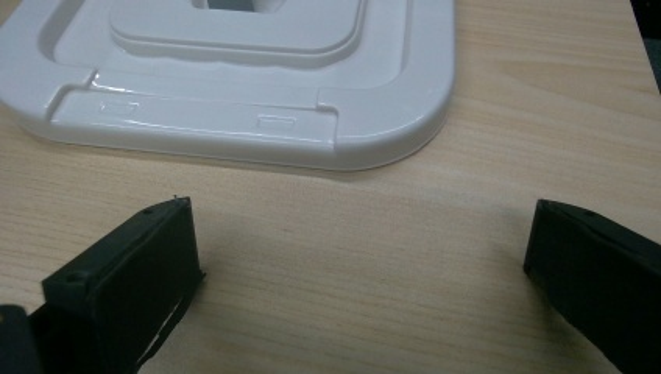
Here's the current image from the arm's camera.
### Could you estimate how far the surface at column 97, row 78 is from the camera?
Around 11.5 cm.

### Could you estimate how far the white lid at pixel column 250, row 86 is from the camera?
Around 11.6 cm.

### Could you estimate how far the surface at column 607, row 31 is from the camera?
Around 14.2 cm.

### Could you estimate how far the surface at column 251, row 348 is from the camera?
Around 8.8 cm.

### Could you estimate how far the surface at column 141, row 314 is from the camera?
Around 6.2 cm.

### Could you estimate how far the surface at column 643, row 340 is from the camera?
Around 5.8 cm.

